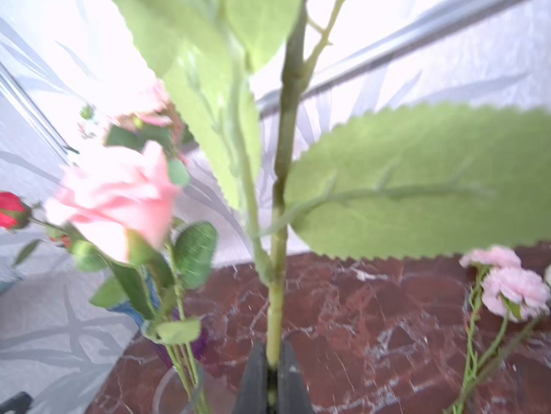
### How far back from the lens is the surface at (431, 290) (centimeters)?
47.1 cm.

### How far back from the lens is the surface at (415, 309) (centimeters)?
45.6 cm.

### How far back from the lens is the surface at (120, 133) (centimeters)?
24.1 cm.

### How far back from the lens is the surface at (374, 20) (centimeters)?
42.8 cm.

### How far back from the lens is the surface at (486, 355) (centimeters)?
36.1 cm.

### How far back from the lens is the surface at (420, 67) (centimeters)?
45.0 cm.

